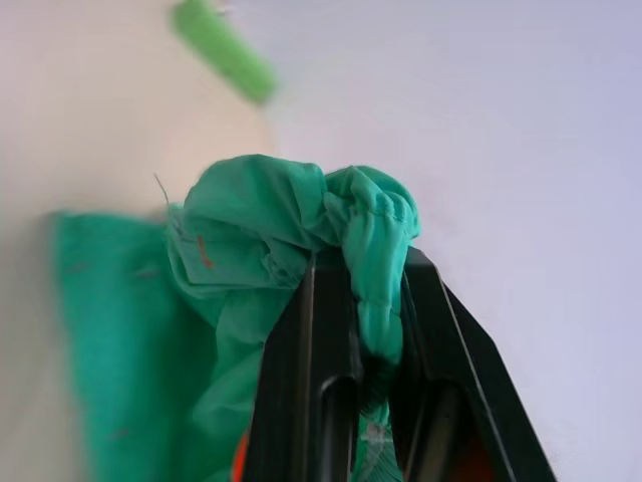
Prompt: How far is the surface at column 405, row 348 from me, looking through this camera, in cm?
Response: 6.2cm

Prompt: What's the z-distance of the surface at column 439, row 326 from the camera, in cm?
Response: 6.1cm

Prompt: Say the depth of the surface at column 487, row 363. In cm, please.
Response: 6.0cm

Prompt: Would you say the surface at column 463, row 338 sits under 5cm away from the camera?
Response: no

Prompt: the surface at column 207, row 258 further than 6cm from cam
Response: yes

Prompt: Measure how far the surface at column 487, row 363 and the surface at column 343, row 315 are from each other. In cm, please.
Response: 2.3cm

